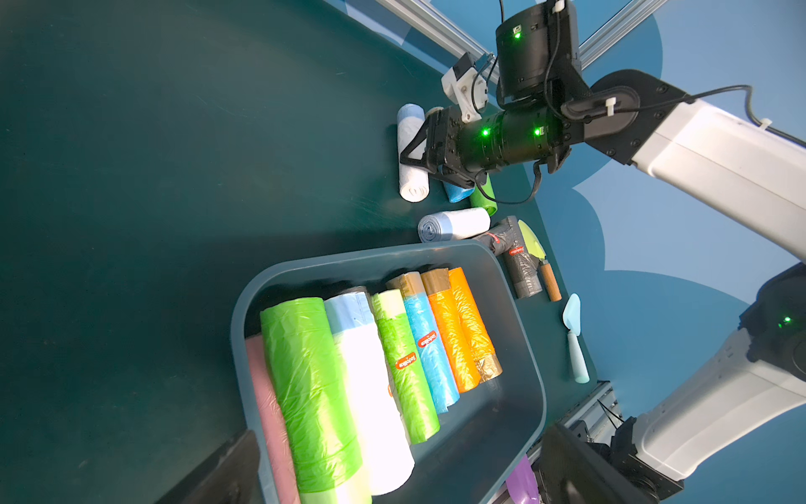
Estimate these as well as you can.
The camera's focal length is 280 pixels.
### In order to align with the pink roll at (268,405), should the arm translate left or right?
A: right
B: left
B

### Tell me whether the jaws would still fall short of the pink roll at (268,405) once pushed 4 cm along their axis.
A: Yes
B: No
A

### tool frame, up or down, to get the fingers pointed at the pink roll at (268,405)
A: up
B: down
B

